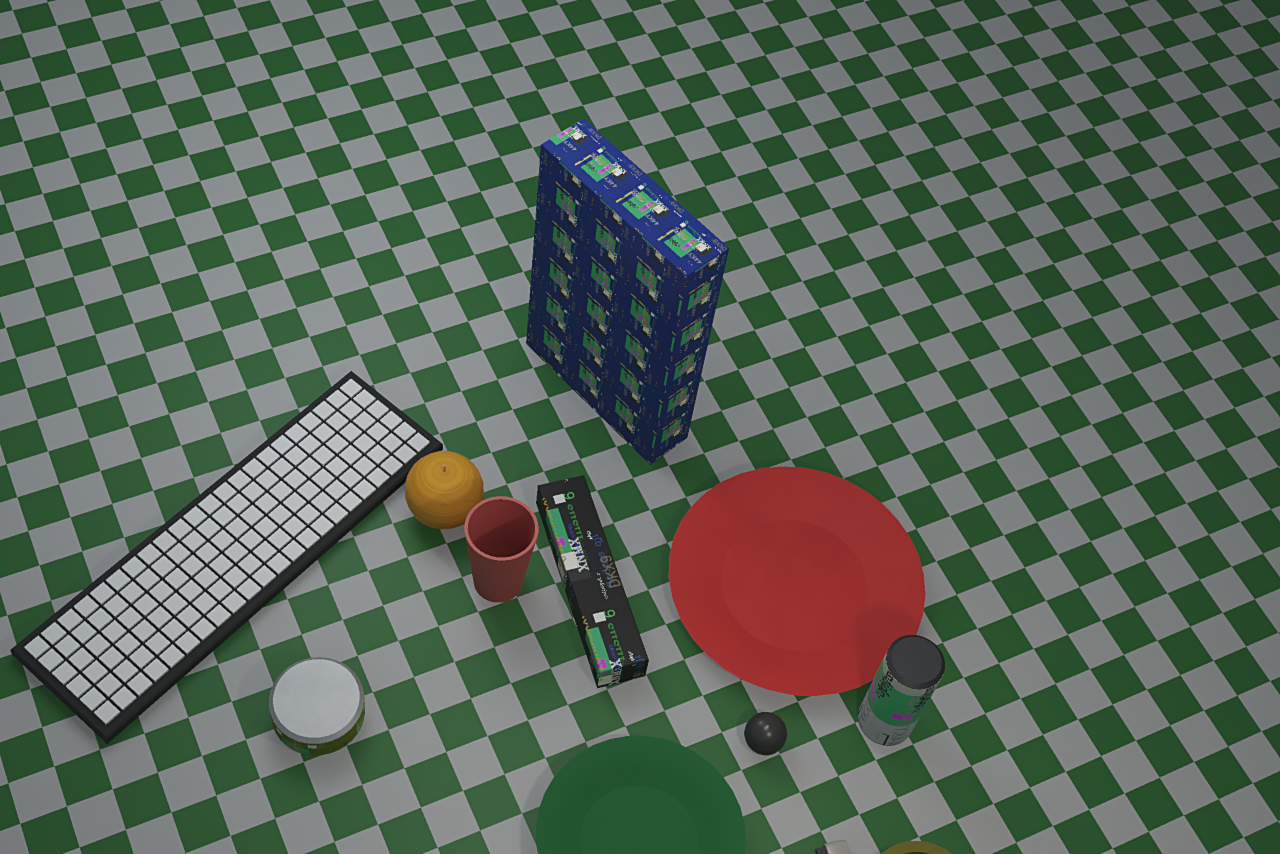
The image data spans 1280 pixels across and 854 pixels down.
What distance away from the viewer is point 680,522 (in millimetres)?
1753

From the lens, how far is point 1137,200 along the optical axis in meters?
2.08

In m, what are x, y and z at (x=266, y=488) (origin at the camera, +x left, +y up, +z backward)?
(0.366, -0.060, -1.731)

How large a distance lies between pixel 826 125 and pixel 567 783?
89.1 cm

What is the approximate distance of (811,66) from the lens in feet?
7.04

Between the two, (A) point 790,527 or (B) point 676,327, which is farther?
(A) point 790,527

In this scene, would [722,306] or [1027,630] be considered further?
[722,306]

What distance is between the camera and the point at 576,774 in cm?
159.9

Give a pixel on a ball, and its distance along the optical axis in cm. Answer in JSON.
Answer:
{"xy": [765, 733], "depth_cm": 161.7}

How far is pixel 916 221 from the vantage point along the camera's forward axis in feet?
6.65

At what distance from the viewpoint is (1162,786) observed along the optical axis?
65.69 inches

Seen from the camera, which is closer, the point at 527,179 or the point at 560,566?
the point at 560,566

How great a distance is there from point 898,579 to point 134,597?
734mm

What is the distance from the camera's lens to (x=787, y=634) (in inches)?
67.46

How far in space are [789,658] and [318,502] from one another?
482 millimetres

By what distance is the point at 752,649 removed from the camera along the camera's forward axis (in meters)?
1.70

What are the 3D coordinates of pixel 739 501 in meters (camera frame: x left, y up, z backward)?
(-0.100, -0.075, -1.781)

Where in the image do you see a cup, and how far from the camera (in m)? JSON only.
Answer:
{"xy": [500, 538], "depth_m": 1.700}

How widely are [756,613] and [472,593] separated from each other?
0.28 meters
